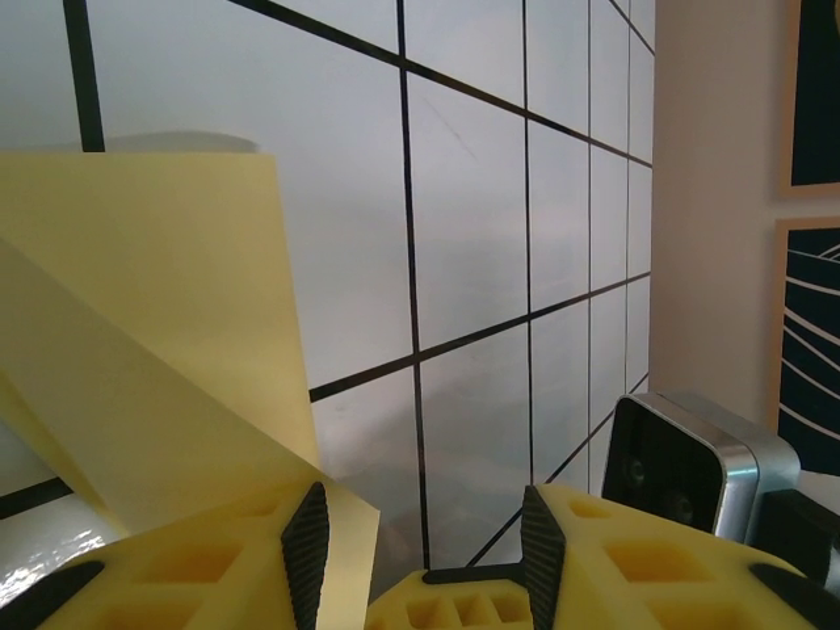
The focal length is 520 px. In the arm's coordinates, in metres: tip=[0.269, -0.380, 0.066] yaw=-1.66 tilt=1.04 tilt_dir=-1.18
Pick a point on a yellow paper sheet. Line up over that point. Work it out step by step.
Yellow paper sheet: pixel (167, 242)
Where the gripper would land: (248, 458)
Error right in the image: about -0.016 m
Error up in the image: about 0.049 m
Image right, in the arm's axes = (cos(yaw), sin(yaw)) = (cos(-1.66), sin(-1.66)) = (-0.089, -0.996)
Image up, in the arm's axes = (-sin(yaw), cos(yaw)) = (0.996, -0.089)
Move = error right * image right + error up * image up = -0.016 * (-0.089, -0.996) + 0.049 * (0.996, -0.089) = (0.050, 0.012) m
Target = tip + move = (0.269, -0.380) + (0.050, 0.012) = (0.319, -0.368) m
Distance to move = sqrt(0.050^2 + 0.012^2) = 0.051 m
Already lined up (within 0.02 m)? 0.051 >= 0.02, so no
